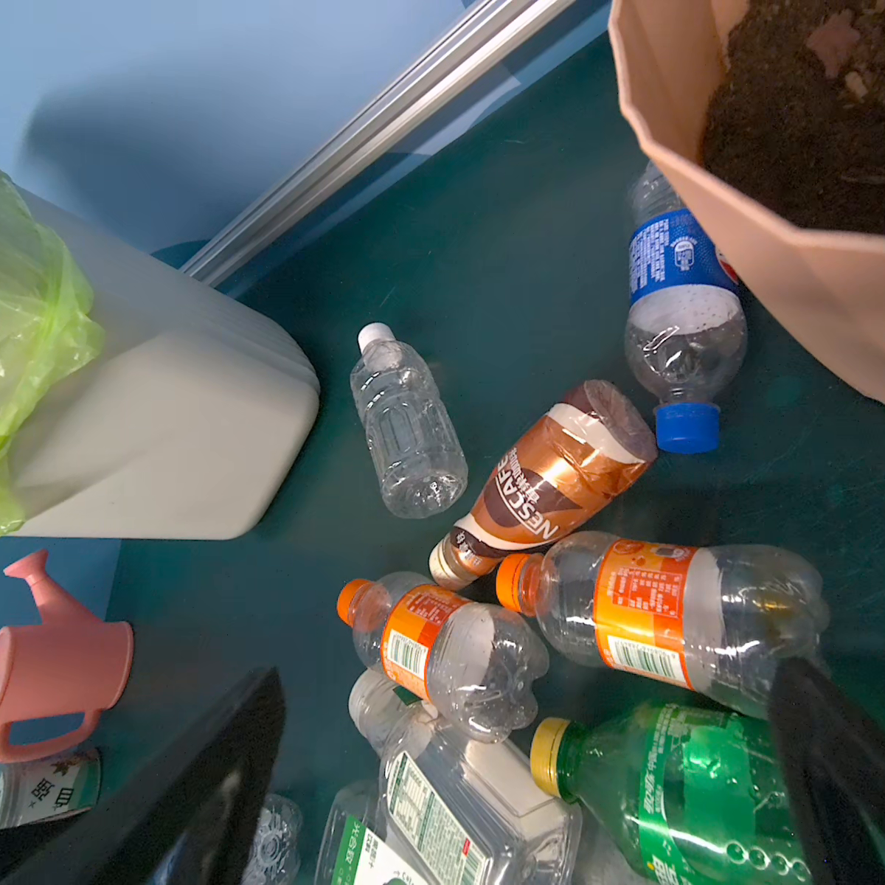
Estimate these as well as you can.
If the green bottle @ <675, 772> and the white cap @ <375, 333> were packed in a box in reverse order from how the photo shows them, which side would the white cap @ <375, 333> be on, right or left? Format: JSON
Answer: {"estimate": "right"}
In a pixel editor, which arrow, left or right, would you hold to drag a marker placed on the green bottle @ <675, 772> over to the white cap @ <375, 333>? Format: JSON
Answer: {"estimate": "left"}
If the brown bottle @ <586, 450> and the white cap @ <375, 333> were lined up directly in front of the lens without changing how far each is from it, which would be at least partly hidden, the white cap @ <375, 333> or the brown bottle @ <586, 450>? Format: JSON
Answer: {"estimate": "the white cap"}
Suppose a depth sensor's output is colored so far things are bright and near things are dark. Which of the white cap @ <375, 333> or the brown bottle @ <586, 450> shows up darker? Format: JSON
Answer: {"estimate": "the brown bottle"}
